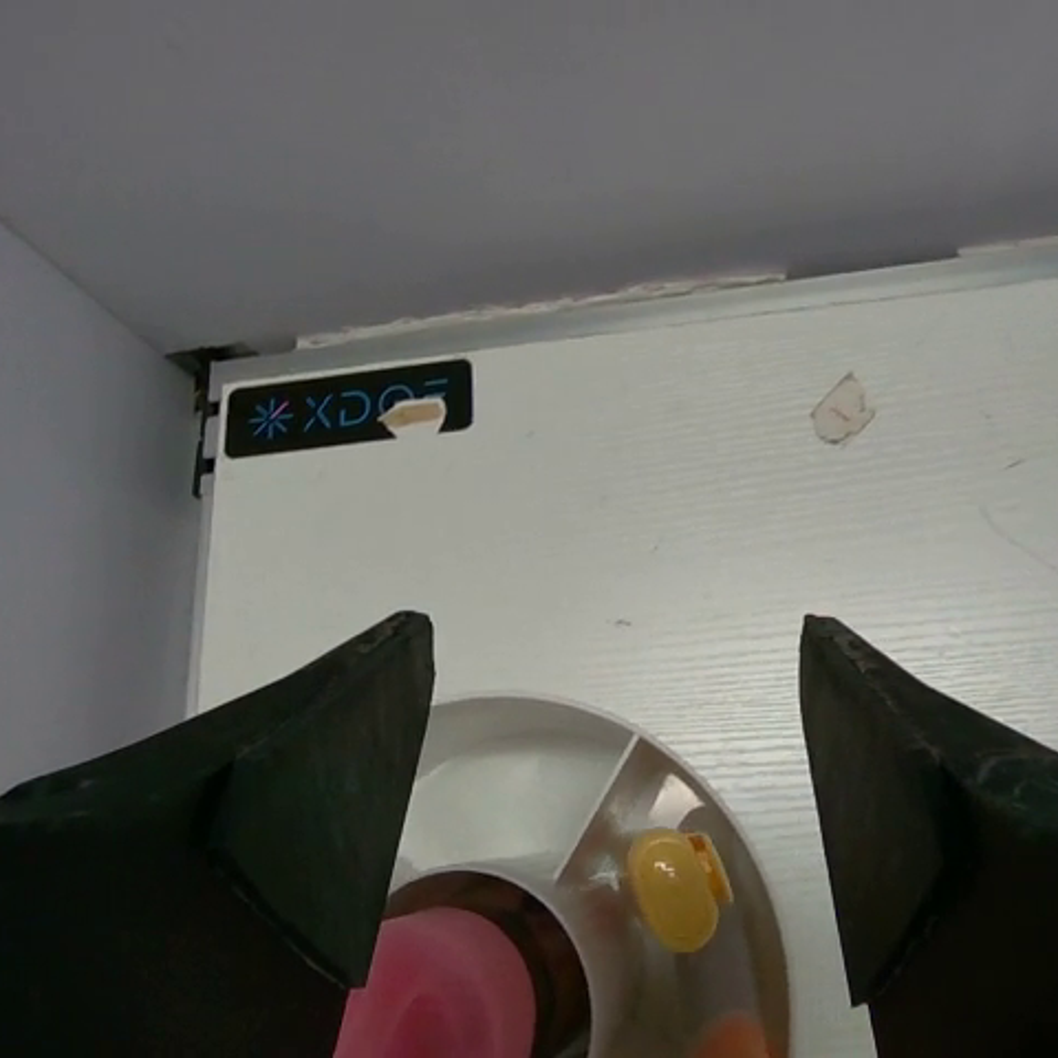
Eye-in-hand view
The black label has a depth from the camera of 38cm.
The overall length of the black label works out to 11cm.
